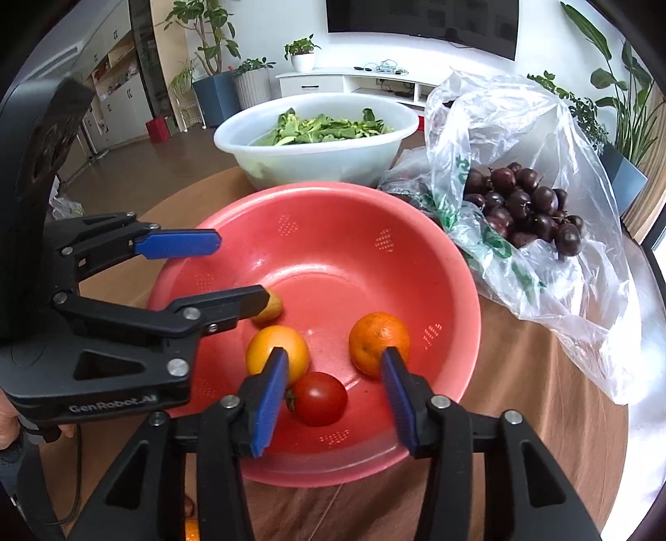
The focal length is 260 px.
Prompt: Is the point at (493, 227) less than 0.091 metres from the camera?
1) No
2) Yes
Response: 1) No

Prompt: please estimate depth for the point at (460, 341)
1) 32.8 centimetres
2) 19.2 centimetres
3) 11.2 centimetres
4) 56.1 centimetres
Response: 3) 11.2 centimetres

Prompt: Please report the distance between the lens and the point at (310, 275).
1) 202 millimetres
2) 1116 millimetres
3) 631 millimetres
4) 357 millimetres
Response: 1) 202 millimetres

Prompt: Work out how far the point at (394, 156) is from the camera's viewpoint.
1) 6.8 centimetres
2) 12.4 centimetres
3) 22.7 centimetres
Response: 3) 22.7 centimetres

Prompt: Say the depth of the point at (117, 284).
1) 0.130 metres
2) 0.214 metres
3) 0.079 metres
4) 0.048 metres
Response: 2) 0.214 metres

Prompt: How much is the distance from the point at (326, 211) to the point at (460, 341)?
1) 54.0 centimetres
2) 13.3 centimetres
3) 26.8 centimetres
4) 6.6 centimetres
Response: 2) 13.3 centimetres

